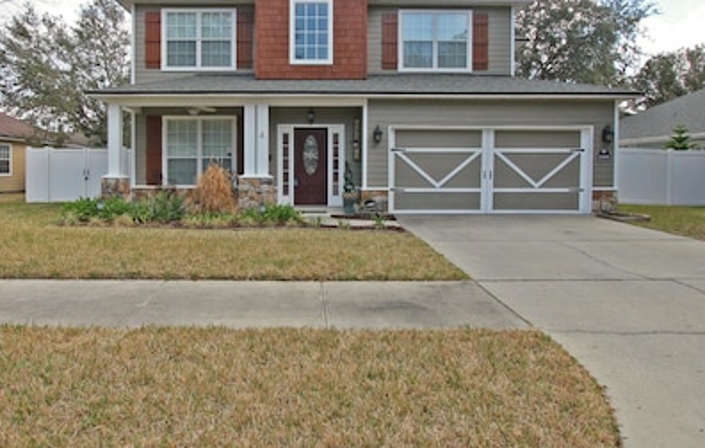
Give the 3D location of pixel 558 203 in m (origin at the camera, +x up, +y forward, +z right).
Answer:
(0.57, 14.20, 5.28)

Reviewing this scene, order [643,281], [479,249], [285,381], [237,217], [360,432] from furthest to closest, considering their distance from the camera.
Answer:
[237,217] → [479,249] → [643,281] → [285,381] → [360,432]

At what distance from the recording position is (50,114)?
23.6 m

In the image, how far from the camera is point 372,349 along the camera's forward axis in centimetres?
426

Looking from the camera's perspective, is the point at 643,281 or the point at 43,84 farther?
the point at 43,84

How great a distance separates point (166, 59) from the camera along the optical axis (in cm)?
1459

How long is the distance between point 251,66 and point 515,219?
26.9ft

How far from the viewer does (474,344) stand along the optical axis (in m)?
4.46

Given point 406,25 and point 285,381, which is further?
point 406,25

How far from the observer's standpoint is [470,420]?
3.18 m

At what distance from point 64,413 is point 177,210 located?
28.3ft

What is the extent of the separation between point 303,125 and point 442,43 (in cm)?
475

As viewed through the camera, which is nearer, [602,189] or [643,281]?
[643,281]

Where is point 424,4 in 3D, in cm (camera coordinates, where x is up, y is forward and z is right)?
(623, 1487, 202)

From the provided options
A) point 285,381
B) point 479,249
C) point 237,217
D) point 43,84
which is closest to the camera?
point 285,381

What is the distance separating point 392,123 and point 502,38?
4.74 meters

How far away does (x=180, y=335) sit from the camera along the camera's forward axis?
445 centimetres

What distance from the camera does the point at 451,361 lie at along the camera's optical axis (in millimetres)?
4055

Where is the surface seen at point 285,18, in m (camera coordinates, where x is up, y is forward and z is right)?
(5.56, 13.99, -1.81)

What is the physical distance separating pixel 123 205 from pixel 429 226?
672cm

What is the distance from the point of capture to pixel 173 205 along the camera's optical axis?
1138 cm

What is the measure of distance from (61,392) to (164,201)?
28.1 ft

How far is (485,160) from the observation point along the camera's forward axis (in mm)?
13746
